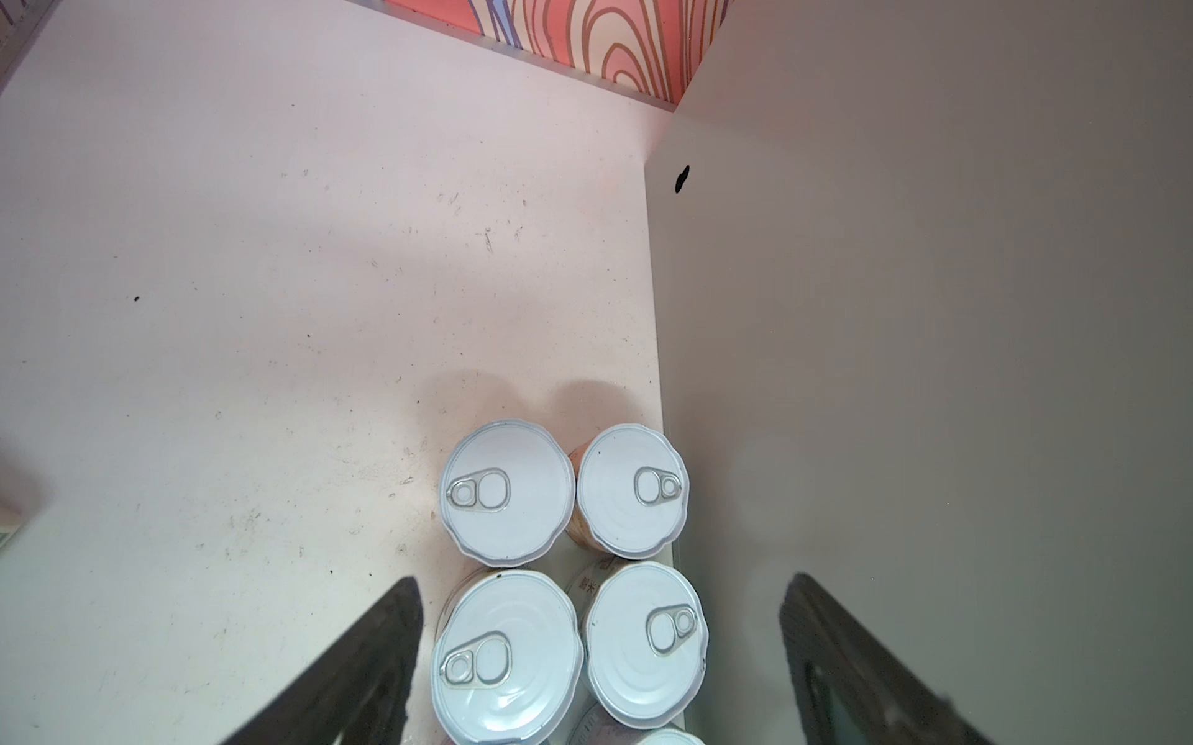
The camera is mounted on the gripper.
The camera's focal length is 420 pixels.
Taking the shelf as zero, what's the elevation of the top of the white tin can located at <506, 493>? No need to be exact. Approximately 6 centimeters.
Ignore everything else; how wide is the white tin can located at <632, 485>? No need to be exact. Approximately 7 centimeters.
